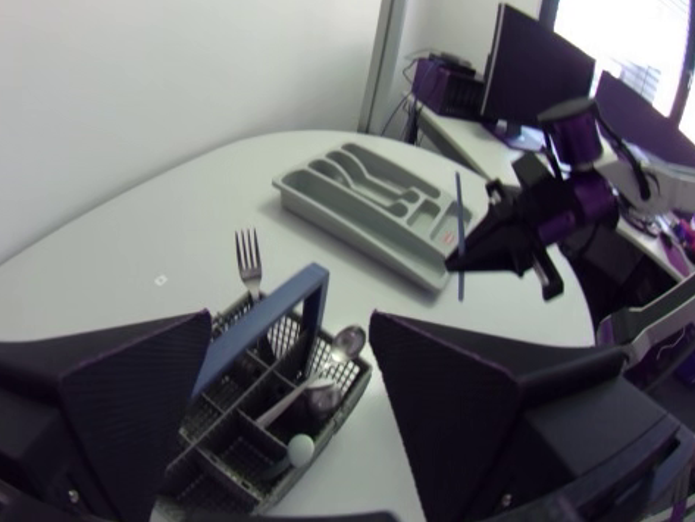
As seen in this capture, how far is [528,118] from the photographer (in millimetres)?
1151

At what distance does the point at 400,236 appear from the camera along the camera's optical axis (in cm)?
60.7

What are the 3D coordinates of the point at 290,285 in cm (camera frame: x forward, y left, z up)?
(23.0, 4.0, -1.8)

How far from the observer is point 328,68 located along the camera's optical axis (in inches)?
39.58

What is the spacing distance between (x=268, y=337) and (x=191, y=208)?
0.365m

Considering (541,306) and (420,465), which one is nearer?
(420,465)

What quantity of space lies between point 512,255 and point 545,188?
0.237 feet

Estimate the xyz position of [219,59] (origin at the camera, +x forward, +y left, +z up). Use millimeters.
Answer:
(623, 279, 464)

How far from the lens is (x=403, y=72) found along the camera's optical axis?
1373mm

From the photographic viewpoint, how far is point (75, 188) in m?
0.473

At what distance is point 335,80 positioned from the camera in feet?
3.535

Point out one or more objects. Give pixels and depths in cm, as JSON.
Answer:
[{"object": "basket", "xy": [260, 422], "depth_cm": 26.1}]

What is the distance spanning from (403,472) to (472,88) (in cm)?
137.1

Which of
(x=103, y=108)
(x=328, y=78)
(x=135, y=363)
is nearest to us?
(x=135, y=363)

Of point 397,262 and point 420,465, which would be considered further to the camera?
point 397,262

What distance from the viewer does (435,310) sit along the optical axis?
1.735 feet

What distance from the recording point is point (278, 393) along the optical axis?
300 mm

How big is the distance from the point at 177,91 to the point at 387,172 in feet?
1.681
